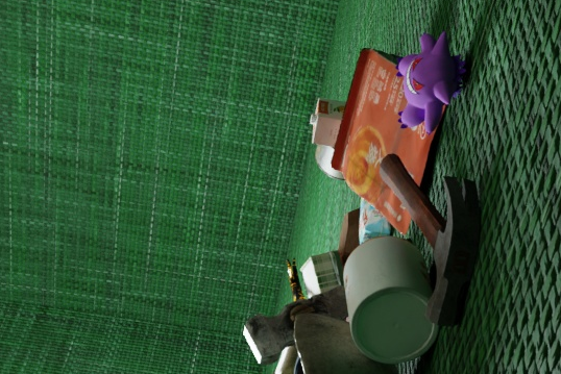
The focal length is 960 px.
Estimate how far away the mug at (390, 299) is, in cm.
89.1
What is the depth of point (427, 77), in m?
0.907
